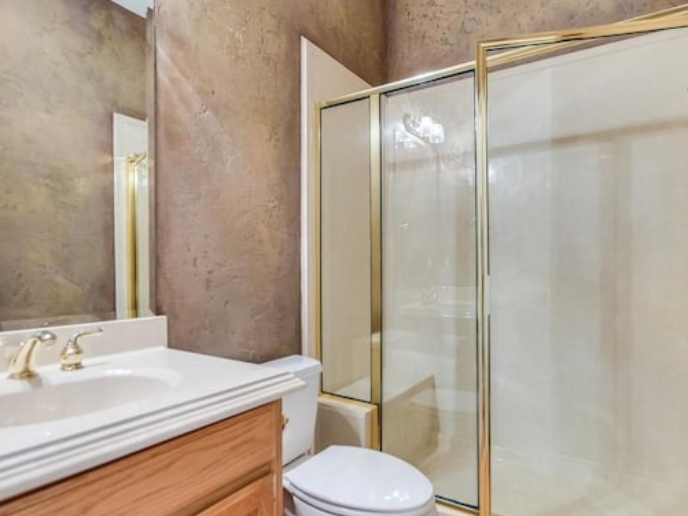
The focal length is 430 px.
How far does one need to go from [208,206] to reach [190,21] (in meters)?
0.57

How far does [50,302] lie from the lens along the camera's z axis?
104cm

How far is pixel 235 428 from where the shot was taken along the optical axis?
77 centimetres

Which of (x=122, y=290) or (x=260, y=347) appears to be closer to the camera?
(x=122, y=290)

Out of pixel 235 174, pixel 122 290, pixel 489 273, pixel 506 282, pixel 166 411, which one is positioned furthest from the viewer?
pixel 506 282

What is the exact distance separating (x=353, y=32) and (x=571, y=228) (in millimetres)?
1424

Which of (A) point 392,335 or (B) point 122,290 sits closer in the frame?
(B) point 122,290

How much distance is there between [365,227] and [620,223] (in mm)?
1131

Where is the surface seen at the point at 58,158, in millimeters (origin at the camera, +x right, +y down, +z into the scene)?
(-709, -246, 1072)

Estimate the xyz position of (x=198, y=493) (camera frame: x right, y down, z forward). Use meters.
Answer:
(-0.24, 0.39, 0.70)

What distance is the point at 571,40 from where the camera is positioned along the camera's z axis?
1481 millimetres

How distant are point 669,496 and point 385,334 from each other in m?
1.31

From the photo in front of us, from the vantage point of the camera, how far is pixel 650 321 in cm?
185

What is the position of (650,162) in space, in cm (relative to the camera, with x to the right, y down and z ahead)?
(131, -41, 185)

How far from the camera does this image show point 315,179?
6.10ft

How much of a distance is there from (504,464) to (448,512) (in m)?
0.44

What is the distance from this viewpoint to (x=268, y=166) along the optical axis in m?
1.64

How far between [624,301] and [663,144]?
682mm

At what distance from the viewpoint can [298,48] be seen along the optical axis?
5.88ft

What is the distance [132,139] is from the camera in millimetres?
1208

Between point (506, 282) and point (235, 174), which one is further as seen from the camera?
point (506, 282)

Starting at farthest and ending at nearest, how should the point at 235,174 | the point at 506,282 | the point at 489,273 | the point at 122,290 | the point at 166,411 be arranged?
the point at 506,282, the point at 489,273, the point at 235,174, the point at 122,290, the point at 166,411

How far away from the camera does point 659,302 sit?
1829 millimetres
